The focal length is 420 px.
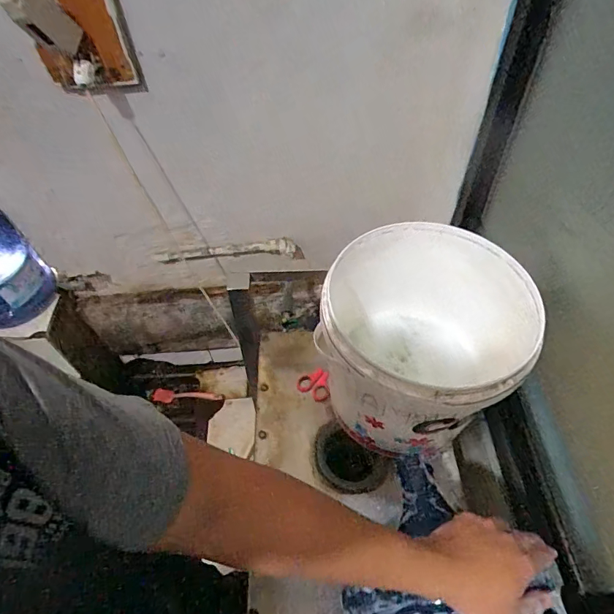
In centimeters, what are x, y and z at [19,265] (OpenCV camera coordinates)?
(-81.4, -11.7, 119.8)

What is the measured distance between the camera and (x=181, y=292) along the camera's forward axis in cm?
134.9

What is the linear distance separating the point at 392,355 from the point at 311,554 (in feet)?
1.60

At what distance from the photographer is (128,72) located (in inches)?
30.48

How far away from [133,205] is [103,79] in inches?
15.27

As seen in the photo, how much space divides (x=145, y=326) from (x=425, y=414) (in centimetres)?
112.8

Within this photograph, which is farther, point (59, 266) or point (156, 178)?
point (59, 266)

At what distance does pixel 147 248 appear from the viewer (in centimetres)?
122.2

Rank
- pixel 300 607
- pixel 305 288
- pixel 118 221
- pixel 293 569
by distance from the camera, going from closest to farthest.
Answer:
pixel 293 569, pixel 300 607, pixel 118 221, pixel 305 288

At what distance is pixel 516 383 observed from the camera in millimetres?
544

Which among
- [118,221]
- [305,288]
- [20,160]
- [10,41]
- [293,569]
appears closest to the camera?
[293,569]

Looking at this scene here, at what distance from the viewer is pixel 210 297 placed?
53.58 inches

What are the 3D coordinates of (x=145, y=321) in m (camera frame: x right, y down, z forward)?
(-0.550, 0.051, 1.438)

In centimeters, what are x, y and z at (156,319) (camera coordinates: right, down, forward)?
(-50.8, 4.1, 143.1)

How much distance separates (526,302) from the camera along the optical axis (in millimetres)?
751

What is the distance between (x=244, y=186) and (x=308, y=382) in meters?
0.59

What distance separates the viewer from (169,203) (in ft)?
3.69

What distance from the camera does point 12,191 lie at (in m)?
1.07

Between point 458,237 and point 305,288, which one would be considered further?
point 305,288

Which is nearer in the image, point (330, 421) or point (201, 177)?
point (330, 421)

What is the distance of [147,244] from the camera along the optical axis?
121.8 cm

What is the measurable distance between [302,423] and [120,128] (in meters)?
0.75

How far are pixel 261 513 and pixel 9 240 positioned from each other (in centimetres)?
113.5
